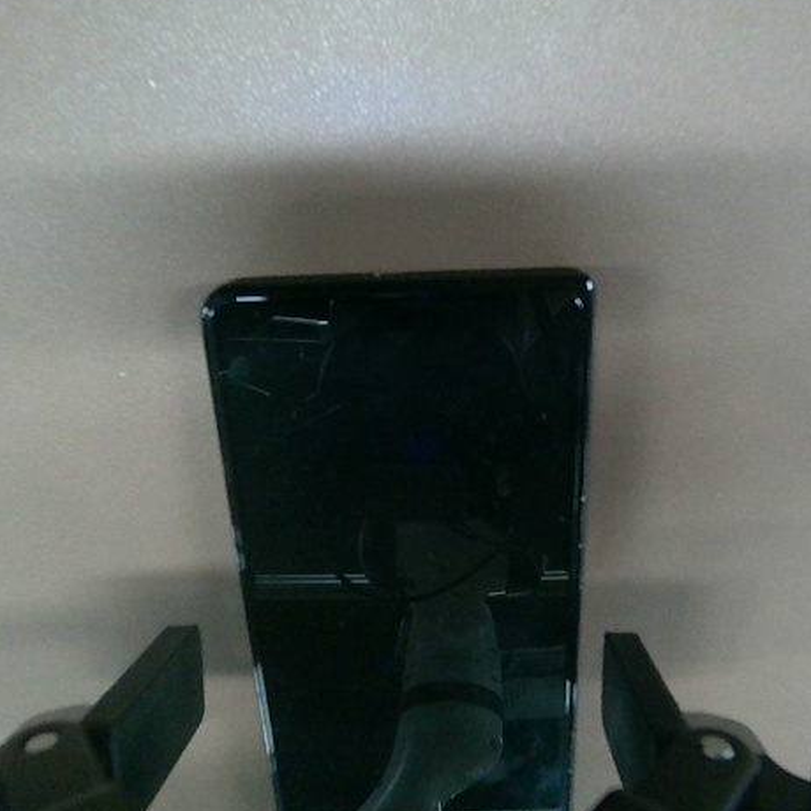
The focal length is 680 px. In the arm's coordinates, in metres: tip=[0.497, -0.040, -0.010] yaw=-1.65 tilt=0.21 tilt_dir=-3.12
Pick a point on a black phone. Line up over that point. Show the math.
Black phone: pixel (406, 503)
Where the gripper would land: (409, 647)
Gap right in the image ≈ 0.002 m
Gap up in the image ≈ 0.048 m
Image right, in the arm's axes = (cos(yaw), sin(yaw)) = (cos(-1.65), sin(-1.65)) = (-0.079, -0.997)
Image up, in the arm's axes = (-sin(yaw), cos(yaw)) = (0.997, -0.079)
Move = gap right × image right + gap up × image up = 0.002 × (-0.079, -0.997) + 0.048 × (0.997, -0.079) = (0.048, -0.006) m
New position = tip + move = (0.497, -0.040) + (0.048, -0.006) = (0.545, -0.046) m
Distance to move = √(0.048² + (-0.006)²) = 0.048 m
Lined up before moving (within 0.02 m)? 0.048 ≥ 0.02, so no
